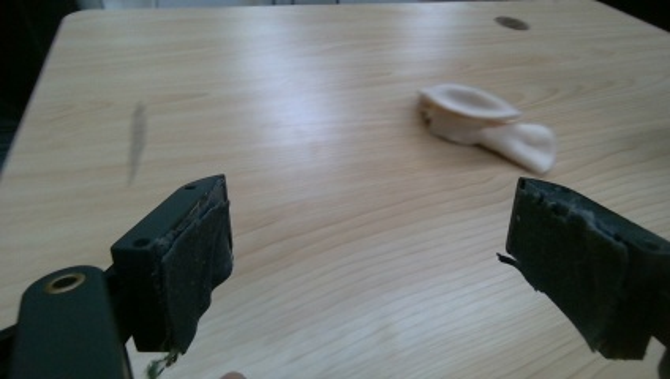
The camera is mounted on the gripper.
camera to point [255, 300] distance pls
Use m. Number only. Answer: 0.168
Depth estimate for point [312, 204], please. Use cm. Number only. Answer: 21.3
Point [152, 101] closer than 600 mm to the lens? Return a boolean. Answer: True
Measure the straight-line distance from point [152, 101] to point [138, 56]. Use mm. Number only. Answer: 79
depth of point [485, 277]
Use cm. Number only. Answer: 19.0
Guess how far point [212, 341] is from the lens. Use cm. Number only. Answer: 15.2
